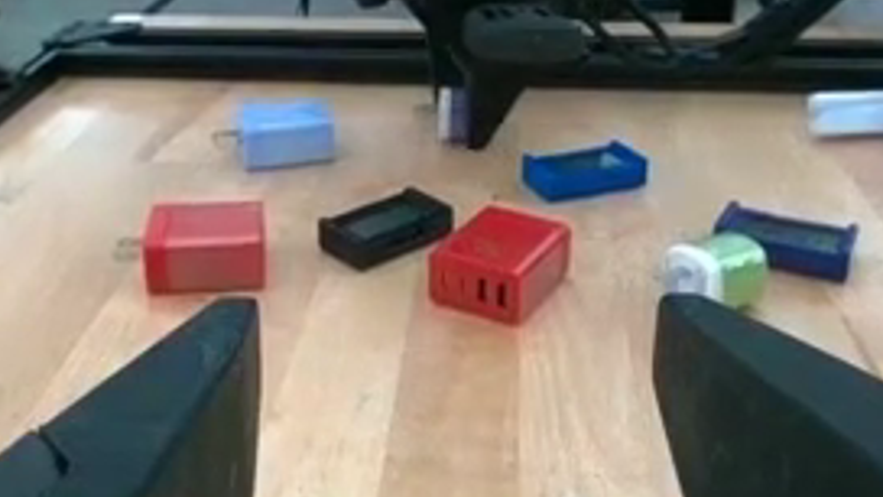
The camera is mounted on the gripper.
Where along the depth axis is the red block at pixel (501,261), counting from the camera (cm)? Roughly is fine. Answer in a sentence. Seen from the camera, the red block at pixel (501,261) lies at a depth of 46cm.
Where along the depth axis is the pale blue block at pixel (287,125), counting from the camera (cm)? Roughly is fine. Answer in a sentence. Seen from the camera, the pale blue block at pixel (287,125) lies at a depth of 63cm.
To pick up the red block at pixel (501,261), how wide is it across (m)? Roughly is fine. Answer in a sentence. The real-world width of the red block at pixel (501,261) is close to 0.06m.
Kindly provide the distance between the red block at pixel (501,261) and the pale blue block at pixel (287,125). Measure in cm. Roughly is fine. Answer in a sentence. The straight-line distance between the red block at pixel (501,261) and the pale blue block at pixel (287,125) is 21cm.
